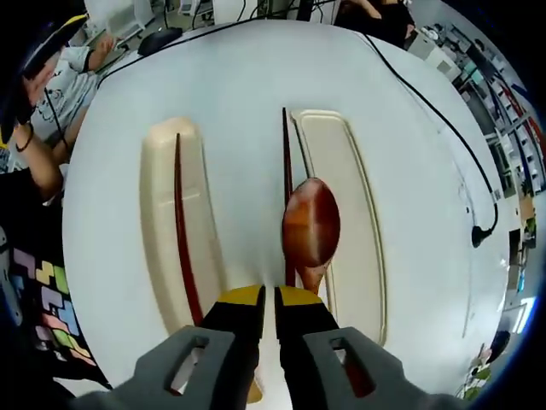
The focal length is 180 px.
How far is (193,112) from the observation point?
0.501 ft

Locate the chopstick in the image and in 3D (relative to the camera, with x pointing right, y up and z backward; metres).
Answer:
[286, 162], at (0.013, 0.034, -0.144)

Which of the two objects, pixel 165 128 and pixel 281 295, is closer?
pixel 281 295

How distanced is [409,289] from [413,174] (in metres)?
0.124

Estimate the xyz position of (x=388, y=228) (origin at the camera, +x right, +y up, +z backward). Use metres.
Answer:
(0.106, -0.022, -0.137)

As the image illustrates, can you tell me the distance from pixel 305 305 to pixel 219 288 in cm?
6.8

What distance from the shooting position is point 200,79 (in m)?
0.166

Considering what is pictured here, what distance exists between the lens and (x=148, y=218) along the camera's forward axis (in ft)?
0.409

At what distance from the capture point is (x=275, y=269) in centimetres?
12.3

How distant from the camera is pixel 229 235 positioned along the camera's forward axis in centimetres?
12.7

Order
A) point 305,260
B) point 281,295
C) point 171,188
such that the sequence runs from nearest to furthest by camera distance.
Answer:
point 281,295
point 305,260
point 171,188

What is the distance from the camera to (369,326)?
113 mm

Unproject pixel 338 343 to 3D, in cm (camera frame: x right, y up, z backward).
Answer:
(2.6, -5.3, -5.0)

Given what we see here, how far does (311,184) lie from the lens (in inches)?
4.48

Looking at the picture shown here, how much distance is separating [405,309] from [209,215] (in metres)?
0.205

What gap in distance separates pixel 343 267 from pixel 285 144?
0.367 feet

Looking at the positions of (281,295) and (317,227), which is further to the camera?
(317,227)

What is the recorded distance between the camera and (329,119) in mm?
159

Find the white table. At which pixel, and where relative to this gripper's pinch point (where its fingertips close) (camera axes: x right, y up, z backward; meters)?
(255, 77), offset (-0.029, 0.201, -0.042)

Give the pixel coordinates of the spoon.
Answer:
[310, 226]
